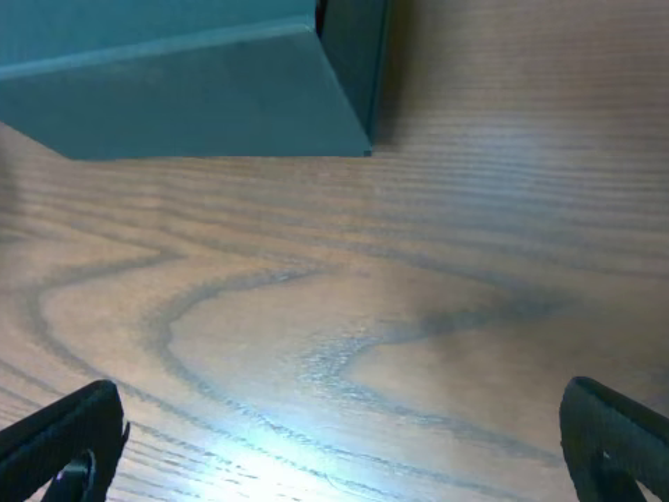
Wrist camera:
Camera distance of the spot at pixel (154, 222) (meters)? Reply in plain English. The distance from the camera to the spot at pixel (154, 222) is 0.258 m.
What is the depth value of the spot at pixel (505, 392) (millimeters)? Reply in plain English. Seen from the camera, the spot at pixel (505, 392) lies at a depth of 185 mm.
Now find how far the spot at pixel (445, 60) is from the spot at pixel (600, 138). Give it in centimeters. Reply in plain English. In the real scene, the spot at pixel (600, 138) and the spot at pixel (445, 60) are separated by 8.6 cm, point to point.
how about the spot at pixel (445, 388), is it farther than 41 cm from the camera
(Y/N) N.
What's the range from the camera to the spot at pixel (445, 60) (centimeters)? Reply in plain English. The estimated depth of the spot at pixel (445, 60) from the camera is 23.7 cm.
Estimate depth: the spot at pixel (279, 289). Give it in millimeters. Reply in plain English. From the lens, the spot at pixel (279, 289) is about 225 mm away.
